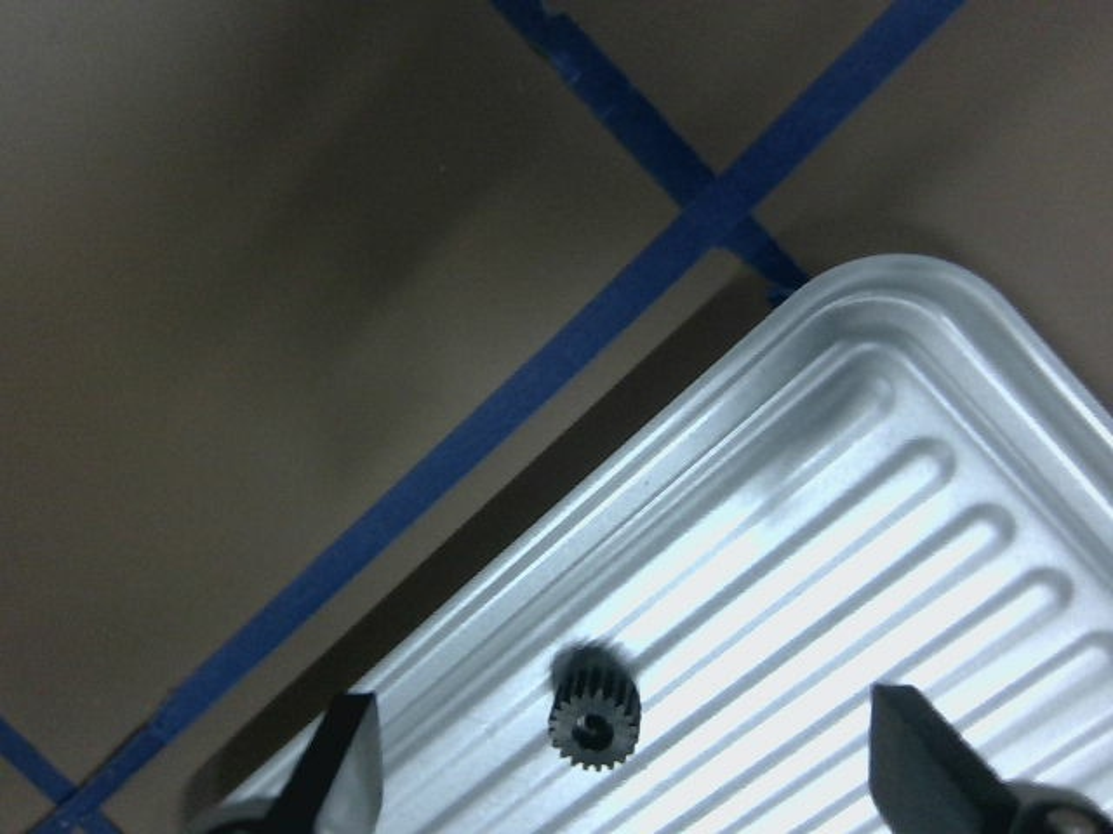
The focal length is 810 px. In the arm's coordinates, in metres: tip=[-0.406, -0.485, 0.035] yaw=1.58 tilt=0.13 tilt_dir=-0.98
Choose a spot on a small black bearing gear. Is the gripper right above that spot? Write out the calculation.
Small black bearing gear: pixel (597, 704)
Spot straight below the gripper: (625, 628)
Error right in the image ≈ -0.006 m
Error up in the image ≈ -0.013 m
Image right, in the arm's axes = (cos(yaw), sin(yaw)) = (cos(1.58), sin(1.58)) = (-0.009, 1.000)
Image up, in the arm's axes = (-sin(yaw), cos(yaw)) = (-1.000, -0.009)
Move = error right × image right + error up × image up = -0.006 × (-0.009, 1.000) + (-0.013) × (-1.000, -0.009) = (0.013, -0.006) m
New position = tip + move = (-0.406, -0.485) + (0.013, -0.006) = (-0.393, -0.491) m
Length of the move = √(0.013² + (-0.006)²) = 0.014 m
Lined up (within 0.02 m)? 0.014 < 0.02, so yes
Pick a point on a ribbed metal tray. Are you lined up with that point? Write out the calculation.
Ribbed metal tray: pixel (866, 503)
Spot straight below the gripper: (625, 628)
Error right in the image ≈ 0.054 m
Error up in the image ≈ 0.033 m
Image right, in the arm's axes = (cos(yaw), sin(yaw)) = (cos(1.58), sin(1.58)) = (-0.009, 1.000)
Image up, in the arm's axes = (-sin(yaw), cos(yaw)) = (-1.000, -0.009)
Move = error right × image right + error up × image up = 0.054 × (-0.009, 1.000) + 0.033 × (-1.000, -0.009) = (-0.033, 0.054) m
New position = tip + move = (-0.406, -0.485) + (-0.033, 0.054) = (-0.439, -0.431) m
Length of the move = √((-0.033)² + 0.054²) = 0.063 m
Lined up (within 0.02 m)? 0.063 ≥ 0.02, so no
